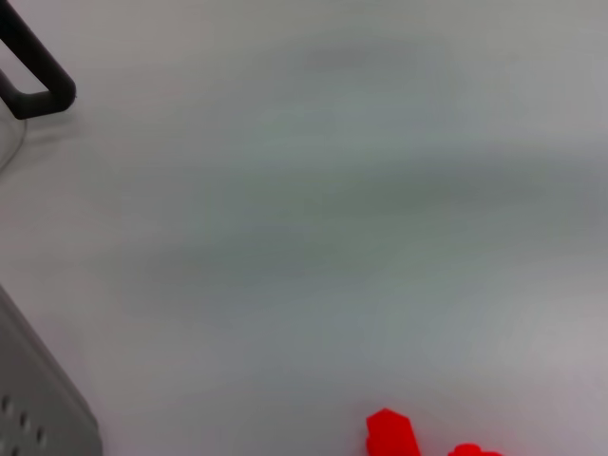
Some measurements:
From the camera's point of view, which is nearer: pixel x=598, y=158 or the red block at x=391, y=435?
The red block at x=391, y=435
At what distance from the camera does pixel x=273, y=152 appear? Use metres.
0.334m
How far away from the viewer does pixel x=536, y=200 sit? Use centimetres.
28.1cm
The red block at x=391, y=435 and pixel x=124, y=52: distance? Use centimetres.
34.8cm
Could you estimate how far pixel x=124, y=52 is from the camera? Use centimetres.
43.4cm
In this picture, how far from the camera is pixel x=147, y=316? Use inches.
10.5in
